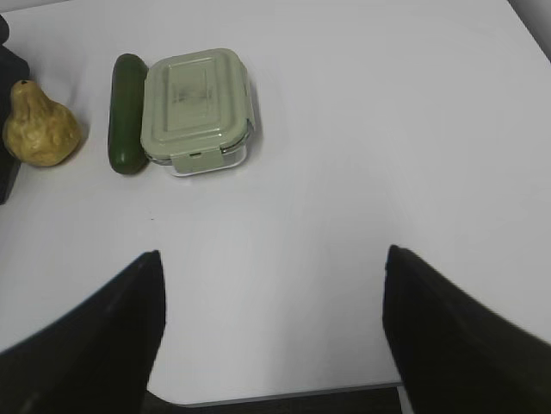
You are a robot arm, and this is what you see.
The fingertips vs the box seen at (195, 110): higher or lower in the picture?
lower
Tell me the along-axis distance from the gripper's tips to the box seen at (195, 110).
29.6 cm
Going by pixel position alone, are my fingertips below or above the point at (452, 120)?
below
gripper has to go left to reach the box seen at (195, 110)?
yes
